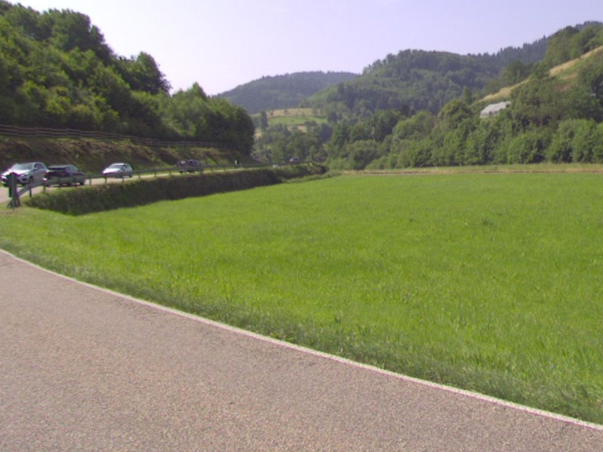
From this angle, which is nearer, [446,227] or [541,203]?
[446,227]

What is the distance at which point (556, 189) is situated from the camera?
47.5 meters

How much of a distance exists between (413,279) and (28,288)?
8.94 m

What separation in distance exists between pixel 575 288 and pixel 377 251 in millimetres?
9475

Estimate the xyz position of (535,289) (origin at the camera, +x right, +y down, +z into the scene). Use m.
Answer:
(5.33, 1.43, 15.53)

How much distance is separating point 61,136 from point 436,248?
6992 centimetres

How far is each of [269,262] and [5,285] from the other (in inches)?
380

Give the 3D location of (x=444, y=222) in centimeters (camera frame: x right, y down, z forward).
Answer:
(649, -15, 3140)

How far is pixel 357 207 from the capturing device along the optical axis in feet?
151

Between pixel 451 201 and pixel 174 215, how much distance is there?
20088 mm

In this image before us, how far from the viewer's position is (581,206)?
34026 mm

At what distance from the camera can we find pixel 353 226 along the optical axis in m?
32.9

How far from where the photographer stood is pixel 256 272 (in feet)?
60.4

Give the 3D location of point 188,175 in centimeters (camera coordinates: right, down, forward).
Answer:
(-1207, -555, 8186)

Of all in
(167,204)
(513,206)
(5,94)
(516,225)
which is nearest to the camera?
(516,225)

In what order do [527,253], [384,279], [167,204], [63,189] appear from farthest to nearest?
[167,204], [63,189], [527,253], [384,279]

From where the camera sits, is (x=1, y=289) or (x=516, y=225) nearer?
(x=1, y=289)

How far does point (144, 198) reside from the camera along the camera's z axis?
68878 mm

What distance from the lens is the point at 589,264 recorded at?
1778 cm

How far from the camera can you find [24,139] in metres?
73.7

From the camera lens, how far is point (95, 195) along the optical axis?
5793 cm

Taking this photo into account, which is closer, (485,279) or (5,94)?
(485,279)

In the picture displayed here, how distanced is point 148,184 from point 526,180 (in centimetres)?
3594
